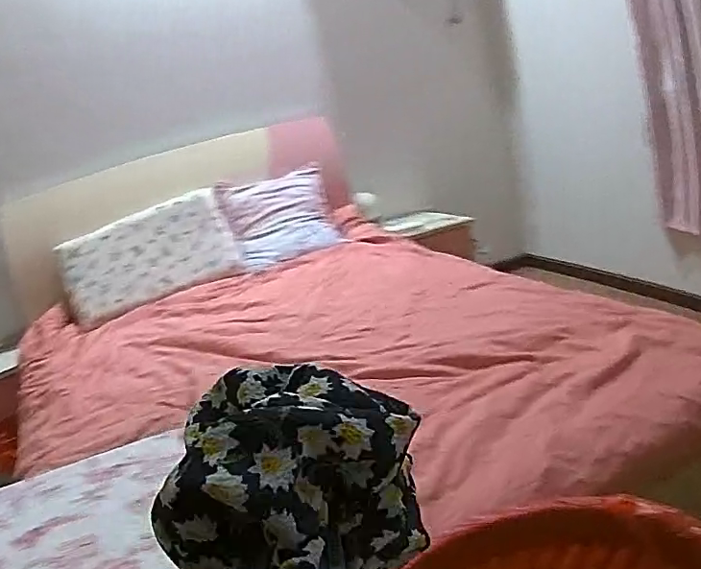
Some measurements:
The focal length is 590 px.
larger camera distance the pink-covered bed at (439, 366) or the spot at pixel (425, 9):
the spot at pixel (425, 9)
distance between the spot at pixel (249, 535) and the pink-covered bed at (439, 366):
3.8 ft
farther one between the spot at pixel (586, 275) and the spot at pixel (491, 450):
the spot at pixel (586, 275)
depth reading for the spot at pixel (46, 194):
7.1 ft
